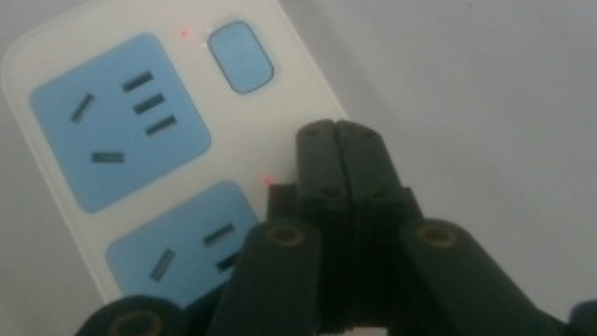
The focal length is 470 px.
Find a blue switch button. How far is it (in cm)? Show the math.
Position in the image: (242, 57)
Edge pixels: (224, 27), (258, 87)
Size in the image = √((258 - 224)² + (87 - 27)²) = 69 px
True size ≈ 1.8 cm
Depth = focal length × true size / size in the image = 470 × 1.8 / 69 = 12.3 cm
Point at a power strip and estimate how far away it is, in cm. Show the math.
Position in the image: (117, 119)
Edge pixels: (54, 196), (315, 66)
Size in the image = √((315 - 54)² + (196 - 66)²) = 292 px
True size ≈ 7.0 cm
Depth = focal length × true size / size in the image = 470 × 7.0 / 292 = 11.3 cm
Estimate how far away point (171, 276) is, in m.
0.11
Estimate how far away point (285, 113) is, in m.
0.12
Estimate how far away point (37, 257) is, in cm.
13.5
